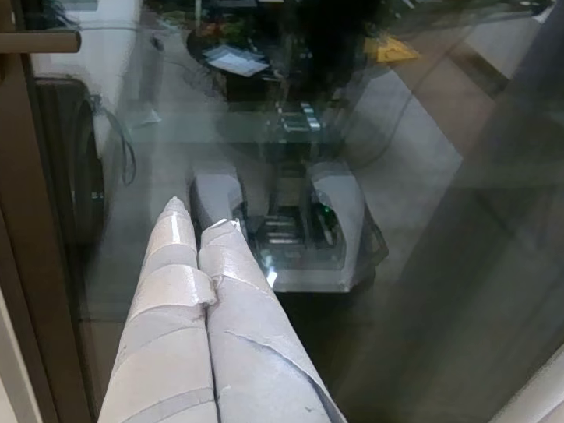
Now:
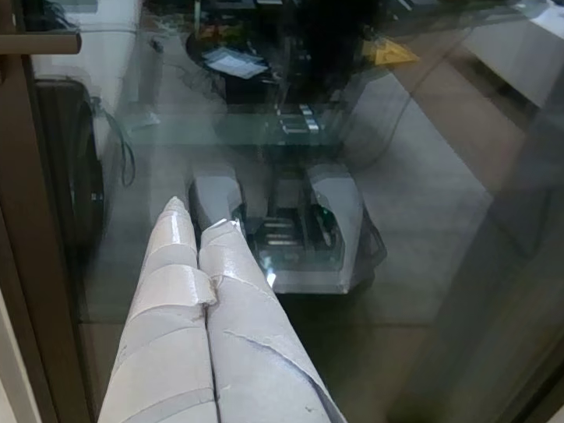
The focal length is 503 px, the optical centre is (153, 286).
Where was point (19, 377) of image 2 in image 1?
[19, 376]
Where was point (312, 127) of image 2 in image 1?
[314, 125]
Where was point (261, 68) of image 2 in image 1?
[262, 65]
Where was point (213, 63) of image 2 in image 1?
[213, 61]
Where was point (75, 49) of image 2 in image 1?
[75, 47]
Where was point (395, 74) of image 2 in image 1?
[396, 71]
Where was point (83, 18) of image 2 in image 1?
[83, 15]
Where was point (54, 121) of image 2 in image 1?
[53, 120]
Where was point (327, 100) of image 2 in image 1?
[329, 98]
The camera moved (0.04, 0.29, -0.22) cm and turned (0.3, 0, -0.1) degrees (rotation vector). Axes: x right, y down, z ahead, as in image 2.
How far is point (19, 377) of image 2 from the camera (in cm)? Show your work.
In image 1: (19, 376)
Lens distortion: small
Without the rotation = (19, 376) rotated by (-0.3, 0, 0.1) degrees = (19, 378)
Shift in y = 378 - 377 = 1 px, too small to triangulate
Depth ≈ 88.8 cm
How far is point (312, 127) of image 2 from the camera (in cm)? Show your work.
In image 1: (314, 125)
Lens distortion: small
Without the rotation = (314, 125) rotated by (-0.3, 0, 0.1) degrees = (314, 128)
Shift in x = 314 - 312 = 2 px, too small to triangulate
Depth ≈ 55.9 cm
